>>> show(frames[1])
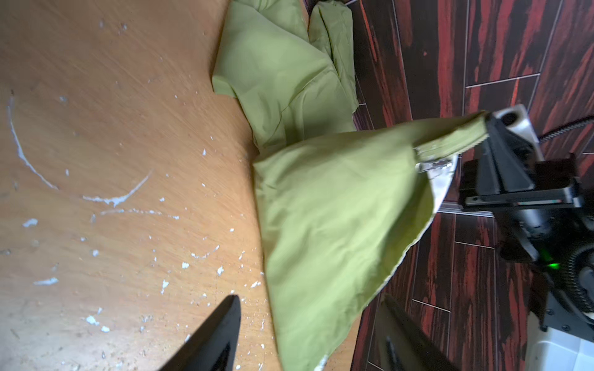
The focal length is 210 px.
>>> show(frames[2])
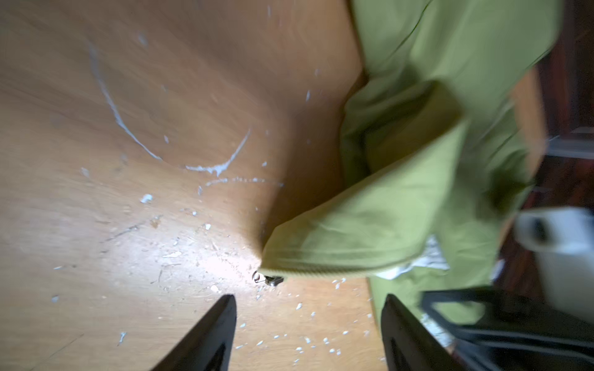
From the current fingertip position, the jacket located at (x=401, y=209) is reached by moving 71 millimeters right, 7 millimeters up and 68 millimeters forward.
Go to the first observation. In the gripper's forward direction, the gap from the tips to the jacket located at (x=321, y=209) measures 186 millimeters.
